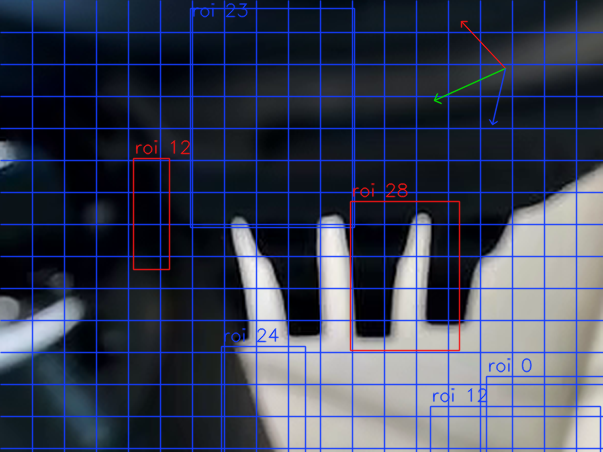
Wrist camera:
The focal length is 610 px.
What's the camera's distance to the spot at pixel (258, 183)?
It's about 6.4 cm away.
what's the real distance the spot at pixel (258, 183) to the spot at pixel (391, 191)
Best guess: 1.4 cm.
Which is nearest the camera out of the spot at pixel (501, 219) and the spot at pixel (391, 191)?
The spot at pixel (391, 191).
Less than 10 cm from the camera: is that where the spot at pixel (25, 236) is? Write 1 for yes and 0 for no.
1
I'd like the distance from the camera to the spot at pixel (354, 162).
About 6.2 cm.
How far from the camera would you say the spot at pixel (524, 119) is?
I'd say 5.7 cm.
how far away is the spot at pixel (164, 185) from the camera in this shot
It's 6.5 cm away.
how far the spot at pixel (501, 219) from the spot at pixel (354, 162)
Best guess: 3.6 cm.
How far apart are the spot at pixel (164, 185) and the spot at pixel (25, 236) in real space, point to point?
My estimate is 1.4 cm.
